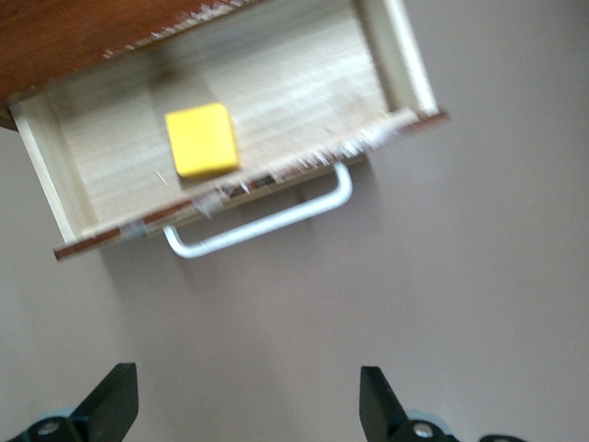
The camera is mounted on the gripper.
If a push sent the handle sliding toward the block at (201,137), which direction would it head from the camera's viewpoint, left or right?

left

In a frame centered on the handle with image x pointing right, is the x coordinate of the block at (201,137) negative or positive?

negative

